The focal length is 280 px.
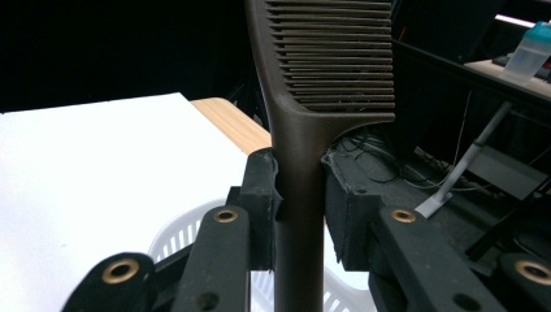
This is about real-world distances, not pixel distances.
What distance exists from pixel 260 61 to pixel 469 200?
1858 mm

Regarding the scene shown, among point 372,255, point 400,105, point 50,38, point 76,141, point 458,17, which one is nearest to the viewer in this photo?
point 372,255

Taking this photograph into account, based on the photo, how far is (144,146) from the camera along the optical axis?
379 mm

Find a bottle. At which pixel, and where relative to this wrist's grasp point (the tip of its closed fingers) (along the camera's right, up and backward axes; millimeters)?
[529, 55], offset (754, 307, -729)

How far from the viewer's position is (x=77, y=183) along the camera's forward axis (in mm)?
303

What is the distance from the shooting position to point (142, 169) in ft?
1.12

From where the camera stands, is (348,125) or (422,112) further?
(422,112)

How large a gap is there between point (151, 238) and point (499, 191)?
186.6 centimetres

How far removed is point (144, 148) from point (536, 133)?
5.216 ft

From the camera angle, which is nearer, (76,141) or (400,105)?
(76,141)

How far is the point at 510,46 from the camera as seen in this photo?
4.006ft

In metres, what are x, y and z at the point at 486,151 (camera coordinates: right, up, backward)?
(0.948, 0.018, -1.256)

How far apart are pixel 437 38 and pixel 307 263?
5.063ft

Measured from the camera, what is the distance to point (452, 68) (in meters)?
0.80

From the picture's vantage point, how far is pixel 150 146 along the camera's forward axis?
38.1 centimetres

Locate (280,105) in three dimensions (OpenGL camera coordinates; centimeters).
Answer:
(0.1, 1.4, -8.3)

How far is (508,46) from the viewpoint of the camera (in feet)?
4.01

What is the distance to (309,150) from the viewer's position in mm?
85
